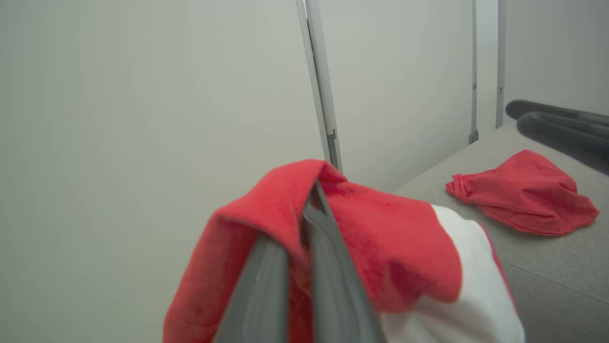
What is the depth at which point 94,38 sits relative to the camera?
1.310 feet

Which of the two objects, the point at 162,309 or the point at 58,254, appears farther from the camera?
the point at 162,309

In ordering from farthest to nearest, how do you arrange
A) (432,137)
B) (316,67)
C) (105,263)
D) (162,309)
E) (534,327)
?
(432,137), (316,67), (162,309), (105,263), (534,327)

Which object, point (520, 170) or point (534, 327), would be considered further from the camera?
point (520, 170)

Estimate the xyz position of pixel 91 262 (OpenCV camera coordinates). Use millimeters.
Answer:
(-427, 196, 443)

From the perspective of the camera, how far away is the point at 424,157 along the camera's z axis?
1.130m

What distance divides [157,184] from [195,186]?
0.261 ft

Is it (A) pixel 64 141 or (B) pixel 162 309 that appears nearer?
(A) pixel 64 141

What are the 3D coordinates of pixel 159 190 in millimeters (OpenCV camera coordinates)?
(-317, 58, 500)

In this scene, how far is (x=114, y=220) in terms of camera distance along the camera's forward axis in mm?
458

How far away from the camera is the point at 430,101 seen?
107.2 cm

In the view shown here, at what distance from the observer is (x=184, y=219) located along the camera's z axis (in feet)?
1.770

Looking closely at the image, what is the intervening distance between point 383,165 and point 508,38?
956mm

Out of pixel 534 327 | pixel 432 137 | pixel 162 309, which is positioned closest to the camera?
pixel 534 327

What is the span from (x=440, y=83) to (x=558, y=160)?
67.5 cm

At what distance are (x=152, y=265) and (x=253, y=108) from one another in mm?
438

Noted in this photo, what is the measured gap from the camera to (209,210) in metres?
0.569

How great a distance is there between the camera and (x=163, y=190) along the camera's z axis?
19.87 inches

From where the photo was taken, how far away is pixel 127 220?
18.59 inches

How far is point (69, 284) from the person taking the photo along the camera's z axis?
0.425 m

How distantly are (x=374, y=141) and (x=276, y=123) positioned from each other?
0.435 m

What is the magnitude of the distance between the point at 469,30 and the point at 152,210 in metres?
1.573

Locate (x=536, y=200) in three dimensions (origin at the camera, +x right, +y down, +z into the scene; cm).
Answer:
(36.8, 5.7, 35.2)
